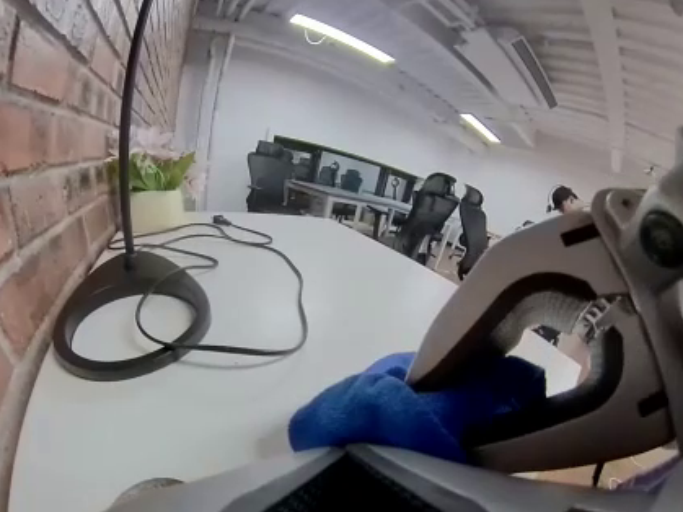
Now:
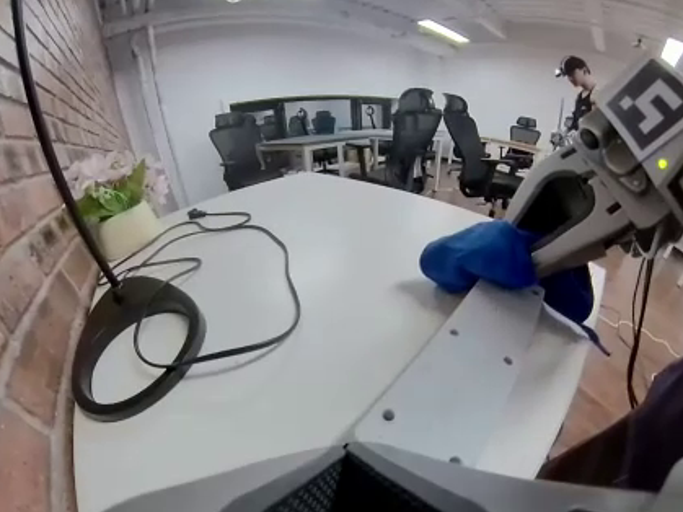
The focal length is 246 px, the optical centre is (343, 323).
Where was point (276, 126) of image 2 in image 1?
[308, 169]
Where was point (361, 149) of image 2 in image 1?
[378, 214]
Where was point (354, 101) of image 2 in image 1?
[383, 170]
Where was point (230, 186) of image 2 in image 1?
[251, 209]
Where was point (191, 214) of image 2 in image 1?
[216, 219]
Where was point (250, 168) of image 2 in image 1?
[273, 199]
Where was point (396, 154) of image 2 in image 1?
[409, 227]
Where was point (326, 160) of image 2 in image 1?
[344, 215]
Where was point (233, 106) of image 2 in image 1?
[277, 138]
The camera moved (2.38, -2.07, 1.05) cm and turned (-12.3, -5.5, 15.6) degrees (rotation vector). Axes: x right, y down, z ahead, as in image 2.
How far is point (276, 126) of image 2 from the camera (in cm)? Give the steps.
Same point in image 1: (308, 169)
Lens distortion: too large to triangulate
Depth by eye ≈ 310.7 cm
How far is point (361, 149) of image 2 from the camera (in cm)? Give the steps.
Same point in image 1: (378, 214)
Lens distortion: too large to triangulate
Depth by eye ≈ 178.2 cm
